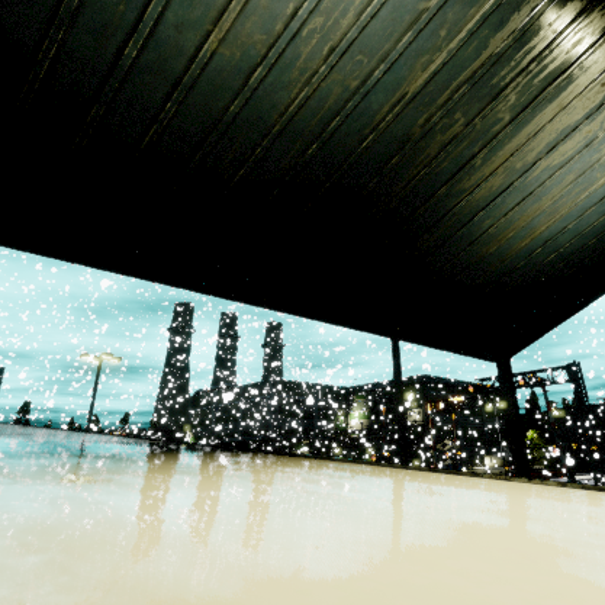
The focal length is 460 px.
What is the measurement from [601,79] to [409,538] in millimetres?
5809

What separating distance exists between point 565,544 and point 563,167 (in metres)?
6.13

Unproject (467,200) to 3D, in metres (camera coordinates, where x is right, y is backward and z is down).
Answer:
(2.26, -6.01, -1.40)

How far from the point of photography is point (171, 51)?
363 cm

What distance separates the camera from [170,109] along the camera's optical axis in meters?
4.03

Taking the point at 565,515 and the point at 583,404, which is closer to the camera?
the point at 565,515

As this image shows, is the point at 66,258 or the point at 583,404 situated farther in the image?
the point at 583,404

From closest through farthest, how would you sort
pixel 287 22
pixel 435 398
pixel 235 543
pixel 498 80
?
pixel 235 543
pixel 287 22
pixel 498 80
pixel 435 398

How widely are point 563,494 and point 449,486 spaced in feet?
1.65

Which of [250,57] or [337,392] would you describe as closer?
[250,57]

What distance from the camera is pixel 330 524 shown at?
134cm

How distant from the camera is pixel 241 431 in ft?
252

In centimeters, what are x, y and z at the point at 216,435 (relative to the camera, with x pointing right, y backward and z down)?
(-1363, -8191, 2127)

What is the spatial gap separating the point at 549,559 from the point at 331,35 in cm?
399

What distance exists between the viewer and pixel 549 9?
4001 mm

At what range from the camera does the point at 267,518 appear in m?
1.40

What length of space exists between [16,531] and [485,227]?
657cm

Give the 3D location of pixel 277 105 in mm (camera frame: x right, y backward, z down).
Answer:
(-224, -4222, -1886)

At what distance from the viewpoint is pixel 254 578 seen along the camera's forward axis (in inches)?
34.4

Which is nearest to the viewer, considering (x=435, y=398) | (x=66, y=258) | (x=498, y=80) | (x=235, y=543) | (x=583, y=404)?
(x=235, y=543)

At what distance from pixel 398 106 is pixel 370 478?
11.8ft

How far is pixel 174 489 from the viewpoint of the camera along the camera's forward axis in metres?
1.91

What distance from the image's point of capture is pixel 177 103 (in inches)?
158
